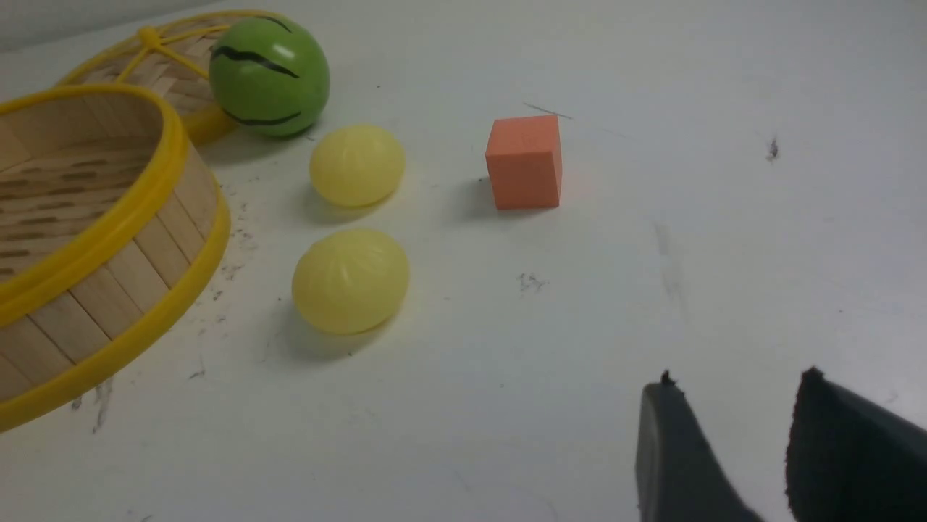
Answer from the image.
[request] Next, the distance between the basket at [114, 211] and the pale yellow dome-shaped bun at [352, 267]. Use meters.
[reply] 0.115 meters
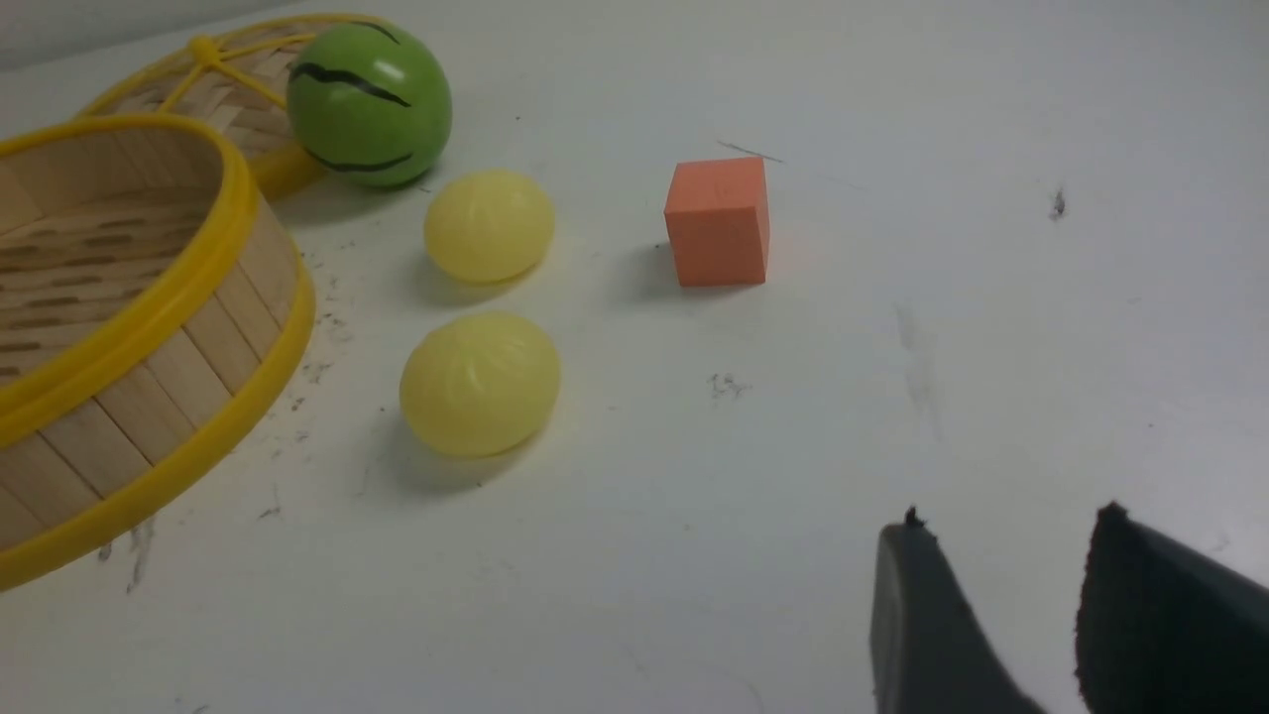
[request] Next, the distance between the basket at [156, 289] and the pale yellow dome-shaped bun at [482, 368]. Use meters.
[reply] 0.116 meters
